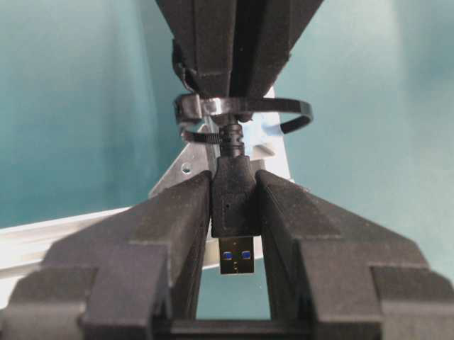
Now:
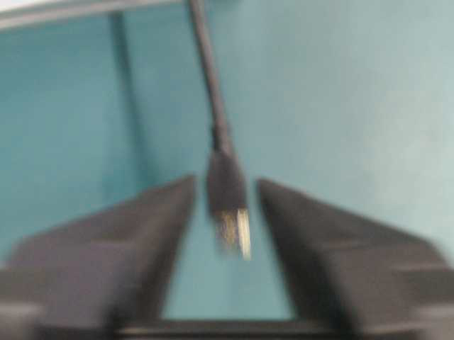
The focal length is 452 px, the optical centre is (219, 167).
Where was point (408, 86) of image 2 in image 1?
out of view
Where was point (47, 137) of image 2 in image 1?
out of view
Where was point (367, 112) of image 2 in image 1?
out of view
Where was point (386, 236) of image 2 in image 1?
on the gripper
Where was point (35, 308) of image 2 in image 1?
on the gripper
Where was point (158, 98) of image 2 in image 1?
out of view
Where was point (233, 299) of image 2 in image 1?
out of view
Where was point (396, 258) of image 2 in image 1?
on the gripper
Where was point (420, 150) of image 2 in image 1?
out of view
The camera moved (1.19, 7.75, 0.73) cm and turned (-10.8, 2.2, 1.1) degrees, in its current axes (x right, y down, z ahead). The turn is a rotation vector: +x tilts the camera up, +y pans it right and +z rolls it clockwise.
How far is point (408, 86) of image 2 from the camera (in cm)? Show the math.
Same point in image 1: out of view, so can't triangulate
Depth ≈ 22.5 cm
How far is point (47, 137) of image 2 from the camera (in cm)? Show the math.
Same point in image 1: out of view, so can't triangulate
Depth ≈ 20.2 cm
